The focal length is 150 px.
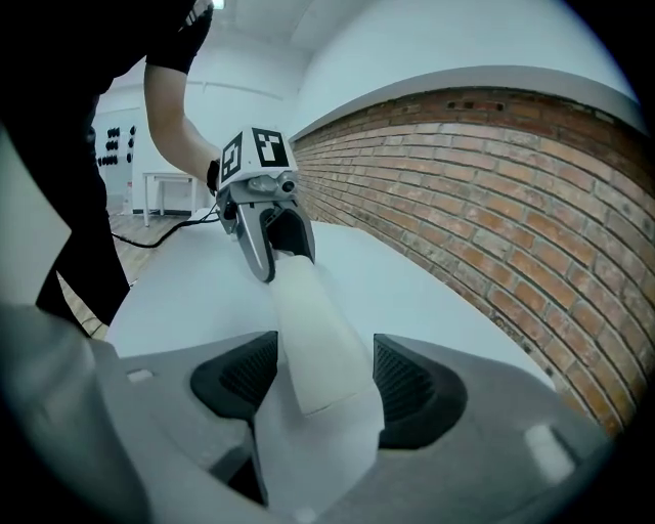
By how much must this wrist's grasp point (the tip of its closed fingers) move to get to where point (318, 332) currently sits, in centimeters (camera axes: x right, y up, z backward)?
(0.3, 0.4, 0.7)

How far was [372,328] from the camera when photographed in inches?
6.97

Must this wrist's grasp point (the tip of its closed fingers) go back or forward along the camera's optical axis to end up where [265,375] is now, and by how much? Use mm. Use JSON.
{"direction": "back", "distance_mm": 32}

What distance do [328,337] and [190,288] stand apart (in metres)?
0.161

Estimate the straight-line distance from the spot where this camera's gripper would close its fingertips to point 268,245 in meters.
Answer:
0.112

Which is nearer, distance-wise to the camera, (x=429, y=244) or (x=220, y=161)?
(x=220, y=161)

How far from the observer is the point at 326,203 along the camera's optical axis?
45.56 inches

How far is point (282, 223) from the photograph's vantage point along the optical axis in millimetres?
239

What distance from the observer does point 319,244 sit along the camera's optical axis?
1.235 ft

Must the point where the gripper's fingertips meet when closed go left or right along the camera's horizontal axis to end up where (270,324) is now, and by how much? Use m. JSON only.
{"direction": "left", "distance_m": 0.046}

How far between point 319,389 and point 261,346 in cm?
4.3

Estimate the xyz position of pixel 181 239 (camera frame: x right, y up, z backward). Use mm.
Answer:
(-247, 34, -211)

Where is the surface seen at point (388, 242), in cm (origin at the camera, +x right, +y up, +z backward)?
(28.5, 7.9, -65.7)

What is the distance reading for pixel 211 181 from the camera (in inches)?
7.40

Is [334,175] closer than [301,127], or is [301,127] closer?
[334,175]

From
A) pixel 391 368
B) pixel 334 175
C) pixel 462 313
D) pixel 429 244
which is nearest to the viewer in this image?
pixel 391 368

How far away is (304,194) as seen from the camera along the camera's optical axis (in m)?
1.584

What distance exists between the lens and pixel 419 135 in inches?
19.06

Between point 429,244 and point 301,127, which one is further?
point 301,127

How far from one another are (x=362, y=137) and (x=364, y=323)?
1044 mm

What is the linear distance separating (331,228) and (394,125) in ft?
2.123

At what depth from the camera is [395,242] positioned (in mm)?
622

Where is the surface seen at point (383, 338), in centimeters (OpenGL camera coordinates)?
(3.4, -4.5, -8.1)

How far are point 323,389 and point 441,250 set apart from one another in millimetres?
558

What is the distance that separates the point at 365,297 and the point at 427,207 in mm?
481

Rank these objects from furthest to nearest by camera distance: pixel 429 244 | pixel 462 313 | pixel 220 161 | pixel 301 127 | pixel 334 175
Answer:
1. pixel 301 127
2. pixel 334 175
3. pixel 429 244
4. pixel 462 313
5. pixel 220 161

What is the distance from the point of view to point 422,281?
1.114 ft
